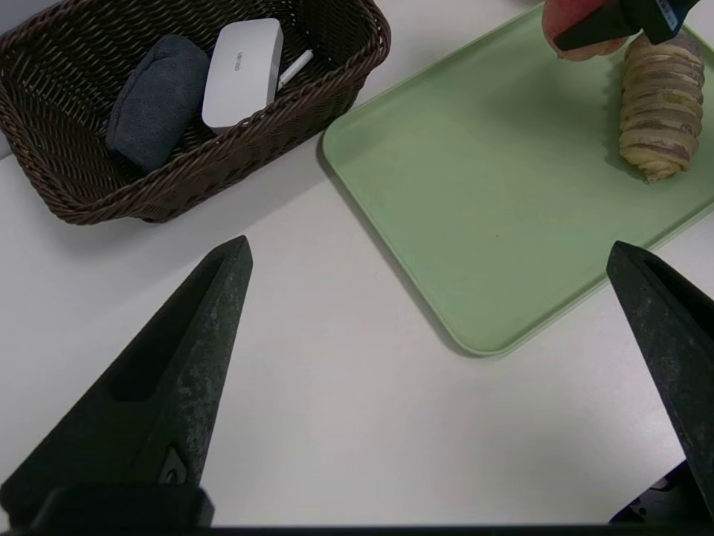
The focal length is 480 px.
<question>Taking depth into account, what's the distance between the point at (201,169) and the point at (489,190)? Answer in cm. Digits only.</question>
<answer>24.8</answer>
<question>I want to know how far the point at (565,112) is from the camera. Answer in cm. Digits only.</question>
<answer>45.2</answer>
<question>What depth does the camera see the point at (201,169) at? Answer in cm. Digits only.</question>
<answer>37.5</answer>
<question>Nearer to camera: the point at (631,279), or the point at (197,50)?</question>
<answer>point at (631,279)</answer>
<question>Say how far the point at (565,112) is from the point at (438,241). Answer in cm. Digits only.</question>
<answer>18.4</answer>
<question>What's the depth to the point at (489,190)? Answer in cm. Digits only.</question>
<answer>43.5</answer>
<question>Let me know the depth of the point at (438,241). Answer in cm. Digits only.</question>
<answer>42.6</answer>
